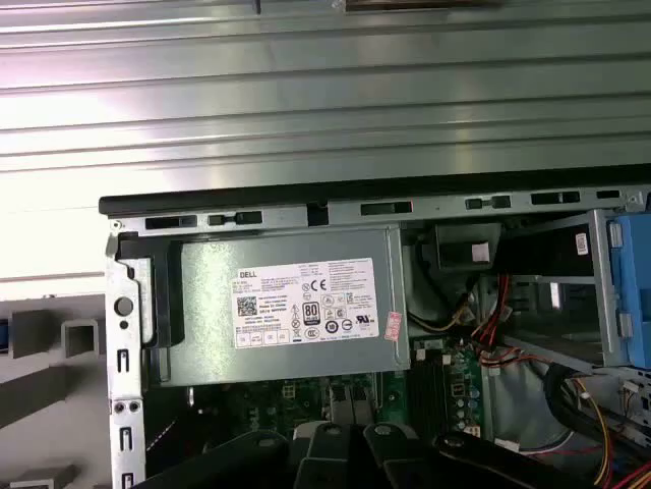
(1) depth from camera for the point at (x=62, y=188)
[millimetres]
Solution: around 373 mm
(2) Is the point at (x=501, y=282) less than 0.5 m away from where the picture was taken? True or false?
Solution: true
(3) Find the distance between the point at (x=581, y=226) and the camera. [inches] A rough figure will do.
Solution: around 9 in
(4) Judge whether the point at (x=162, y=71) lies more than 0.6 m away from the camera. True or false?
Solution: false
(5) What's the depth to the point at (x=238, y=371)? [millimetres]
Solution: around 214 mm
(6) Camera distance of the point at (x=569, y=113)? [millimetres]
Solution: around 389 mm
